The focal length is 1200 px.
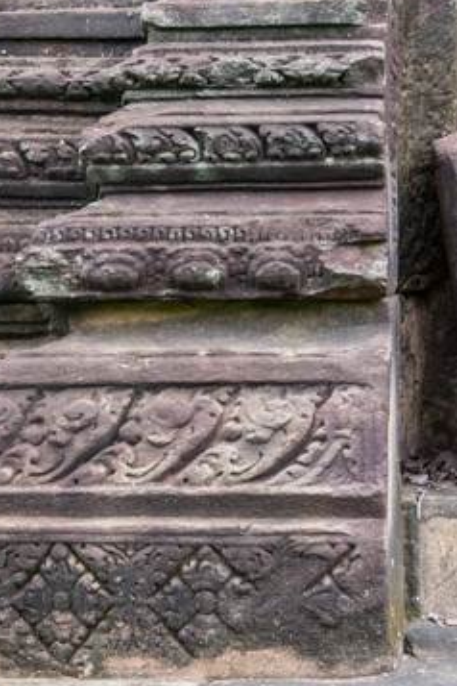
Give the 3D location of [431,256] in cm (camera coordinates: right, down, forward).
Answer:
(51, -22, 304)

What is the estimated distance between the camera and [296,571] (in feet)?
6.81

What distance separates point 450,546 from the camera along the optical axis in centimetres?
257

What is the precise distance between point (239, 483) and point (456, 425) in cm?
100

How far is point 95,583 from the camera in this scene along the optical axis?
2.13m

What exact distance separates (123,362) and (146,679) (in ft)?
1.99

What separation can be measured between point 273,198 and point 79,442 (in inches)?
25.1

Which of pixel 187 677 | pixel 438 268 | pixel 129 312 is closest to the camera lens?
pixel 187 677

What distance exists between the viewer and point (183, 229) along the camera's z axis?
2.40 meters

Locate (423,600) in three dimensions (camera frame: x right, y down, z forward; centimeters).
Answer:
(42, 55, 254)

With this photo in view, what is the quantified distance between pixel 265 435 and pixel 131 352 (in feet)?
1.12

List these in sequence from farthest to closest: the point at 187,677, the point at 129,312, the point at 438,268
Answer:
1. the point at 438,268
2. the point at 129,312
3. the point at 187,677

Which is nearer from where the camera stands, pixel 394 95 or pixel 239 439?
pixel 239 439

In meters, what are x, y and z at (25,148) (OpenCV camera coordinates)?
(-0.45, -0.43, 2.74)

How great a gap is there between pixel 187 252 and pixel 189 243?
0.08 feet

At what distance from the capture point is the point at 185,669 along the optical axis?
82.5 inches

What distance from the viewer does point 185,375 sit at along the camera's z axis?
229 cm

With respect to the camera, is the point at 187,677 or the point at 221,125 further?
the point at 221,125

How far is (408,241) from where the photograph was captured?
302cm

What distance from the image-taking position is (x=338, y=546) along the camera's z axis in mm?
2071

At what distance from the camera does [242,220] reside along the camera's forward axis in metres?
2.40

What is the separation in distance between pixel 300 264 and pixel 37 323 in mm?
676

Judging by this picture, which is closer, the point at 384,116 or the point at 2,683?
the point at 2,683
